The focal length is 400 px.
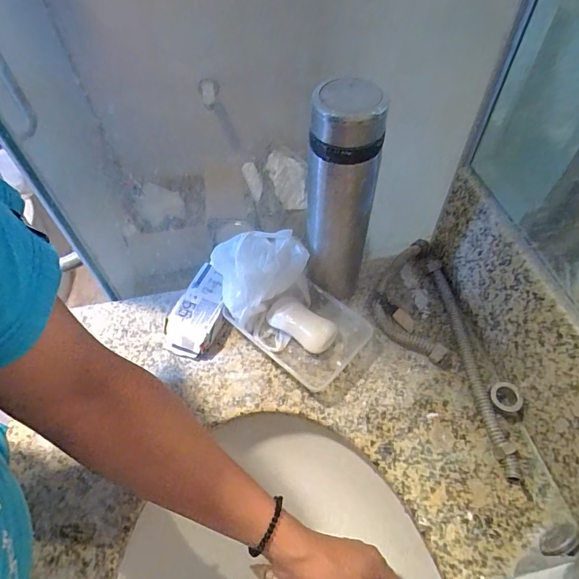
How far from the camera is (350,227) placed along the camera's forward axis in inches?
17.59

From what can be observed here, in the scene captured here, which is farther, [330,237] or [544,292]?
[330,237]

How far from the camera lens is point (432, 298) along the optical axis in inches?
22.00

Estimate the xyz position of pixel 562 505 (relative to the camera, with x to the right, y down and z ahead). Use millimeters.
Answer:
(278, 221, 406)

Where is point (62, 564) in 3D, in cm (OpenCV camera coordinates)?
(-22.4, 27.0, 39.1)

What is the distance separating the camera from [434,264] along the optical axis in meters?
0.575

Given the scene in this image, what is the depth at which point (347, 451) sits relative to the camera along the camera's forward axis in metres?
0.500

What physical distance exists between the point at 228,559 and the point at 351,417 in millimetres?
227

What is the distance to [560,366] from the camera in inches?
14.99

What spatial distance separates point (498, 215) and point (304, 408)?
31.0cm

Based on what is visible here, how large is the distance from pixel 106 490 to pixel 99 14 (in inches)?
30.89

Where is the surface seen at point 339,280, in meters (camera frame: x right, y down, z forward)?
(0.066, -0.012, 0.530)

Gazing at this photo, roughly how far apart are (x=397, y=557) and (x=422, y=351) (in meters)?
0.243

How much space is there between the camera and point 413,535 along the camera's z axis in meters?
0.466

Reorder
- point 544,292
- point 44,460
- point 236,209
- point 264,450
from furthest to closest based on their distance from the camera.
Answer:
point 236,209 → point 264,450 → point 44,460 → point 544,292

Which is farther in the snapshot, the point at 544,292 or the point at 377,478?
the point at 377,478

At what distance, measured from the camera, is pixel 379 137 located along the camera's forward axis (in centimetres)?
35.5

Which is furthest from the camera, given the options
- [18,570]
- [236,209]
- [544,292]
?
[236,209]

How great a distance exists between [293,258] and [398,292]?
174 millimetres

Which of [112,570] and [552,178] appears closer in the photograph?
[112,570]

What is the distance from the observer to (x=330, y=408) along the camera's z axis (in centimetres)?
47.4

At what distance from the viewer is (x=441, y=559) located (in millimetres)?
387

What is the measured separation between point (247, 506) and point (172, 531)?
0.587 feet
